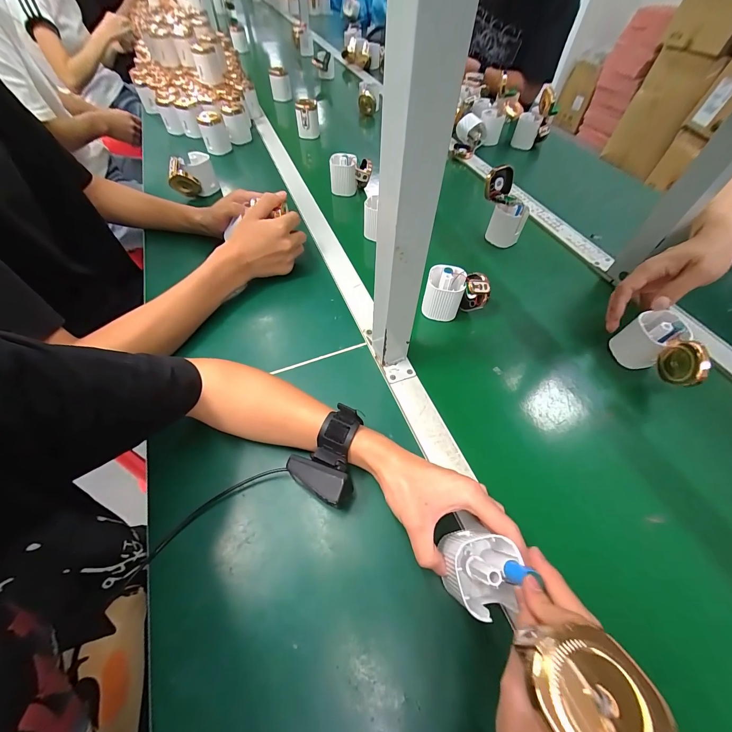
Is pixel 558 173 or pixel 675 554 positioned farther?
pixel 558 173

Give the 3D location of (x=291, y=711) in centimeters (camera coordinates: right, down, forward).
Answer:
(-5.9, 27.3, 24.7)

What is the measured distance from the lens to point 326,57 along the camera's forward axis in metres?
1.198

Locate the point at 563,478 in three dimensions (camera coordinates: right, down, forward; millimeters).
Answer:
(294, 167, 467)

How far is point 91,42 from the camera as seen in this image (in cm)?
140.4

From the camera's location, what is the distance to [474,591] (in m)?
0.274

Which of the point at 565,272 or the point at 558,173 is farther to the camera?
the point at 558,173

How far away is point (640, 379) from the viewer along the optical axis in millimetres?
439

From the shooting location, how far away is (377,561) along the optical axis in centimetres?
30.4

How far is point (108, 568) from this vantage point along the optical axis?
0.879 feet

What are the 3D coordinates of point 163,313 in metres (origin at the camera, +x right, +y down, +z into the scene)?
(-0.280, -0.072, 0.432)

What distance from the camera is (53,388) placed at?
21.0cm

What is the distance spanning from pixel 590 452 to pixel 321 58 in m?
1.635

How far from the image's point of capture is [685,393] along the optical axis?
422 millimetres

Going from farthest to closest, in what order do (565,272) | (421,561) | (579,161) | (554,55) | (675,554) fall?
(554,55), (579,161), (565,272), (675,554), (421,561)

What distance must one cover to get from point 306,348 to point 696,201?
55.8 centimetres

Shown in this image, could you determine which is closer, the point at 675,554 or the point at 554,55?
the point at 675,554

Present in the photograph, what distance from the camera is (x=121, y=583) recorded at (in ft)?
0.929

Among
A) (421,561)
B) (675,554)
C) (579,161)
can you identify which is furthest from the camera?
(579,161)

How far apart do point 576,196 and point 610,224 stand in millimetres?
122

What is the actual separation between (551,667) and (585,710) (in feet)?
0.055

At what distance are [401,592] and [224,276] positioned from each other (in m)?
0.450

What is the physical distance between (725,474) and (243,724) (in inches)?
21.91
